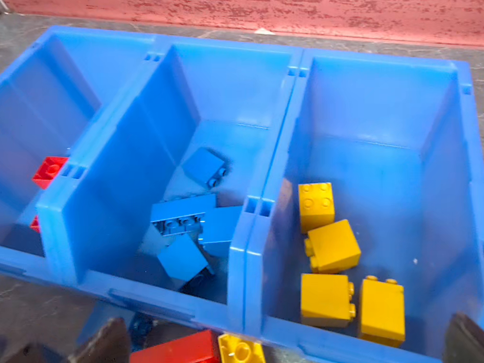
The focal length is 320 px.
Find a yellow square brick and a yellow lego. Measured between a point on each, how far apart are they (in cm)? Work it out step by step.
Yellow square brick: pixel (314, 193), depth ≈ 30.6 cm
Yellow lego: pixel (381, 327), depth ≈ 24.5 cm
Difference across the image ≈ 9.9 cm
Depth difference = 30.6 - 24.5 = 6.1 cm
Total distance = √(difference across the image² + depth difference²) = √(9.9² + 6.1²) = 11.6 cm
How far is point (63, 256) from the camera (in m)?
0.246
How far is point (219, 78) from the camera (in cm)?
36.7
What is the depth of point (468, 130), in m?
0.252
